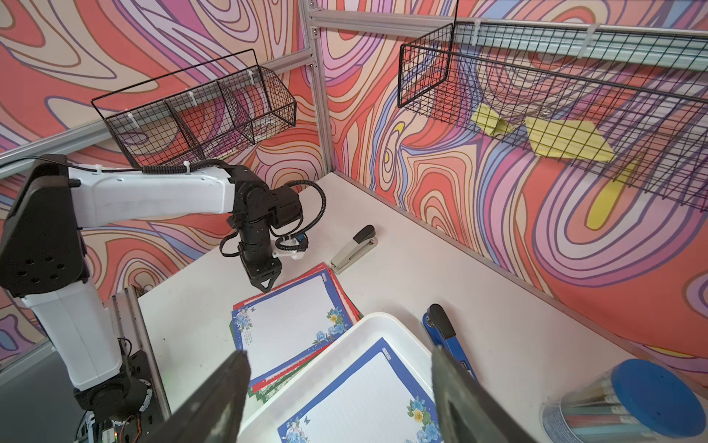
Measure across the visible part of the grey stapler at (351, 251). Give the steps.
Physical size ≈ 14.9 cm
Endpoints: (331, 267), (375, 232)
Size in the image = √((375 − 331)² + (267 − 232)²) = 56 px
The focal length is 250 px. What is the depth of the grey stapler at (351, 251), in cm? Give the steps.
Distance = focal length × physical size ÷ size in the image = 250 × 14.9 ÷ 56 = 66.5 cm
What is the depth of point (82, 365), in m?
0.375
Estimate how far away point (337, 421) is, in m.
0.443
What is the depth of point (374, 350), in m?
0.517
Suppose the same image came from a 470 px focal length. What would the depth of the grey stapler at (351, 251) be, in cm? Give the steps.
Distance = focal length × physical size ÷ size in the image = 470 × 14.9 ÷ 56 = 125.1 cm
